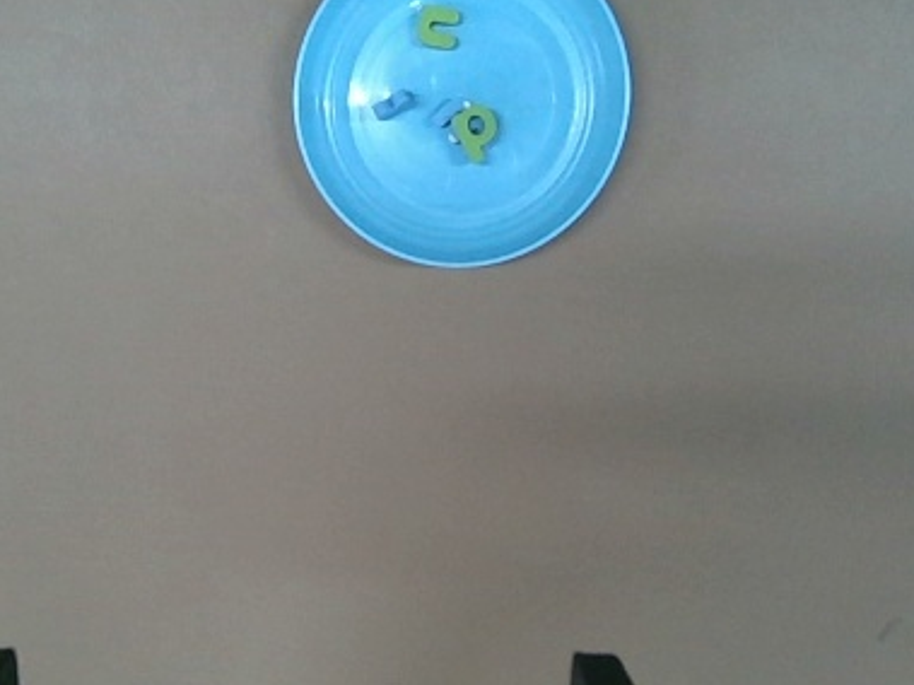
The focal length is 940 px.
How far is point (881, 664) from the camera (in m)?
0.638
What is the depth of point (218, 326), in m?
0.618
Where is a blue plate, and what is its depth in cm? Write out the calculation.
Location: (553, 162)
Opposite edges: (293, 96), (630, 96)
Size in pixels = 630 − 293 = 337 px
Real size ≈ 20.1 cm
Distance = focal length × real size ÷ size in pixels = 940 × 20.1 ÷ 337 = 56.1 cm
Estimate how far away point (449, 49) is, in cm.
56.7
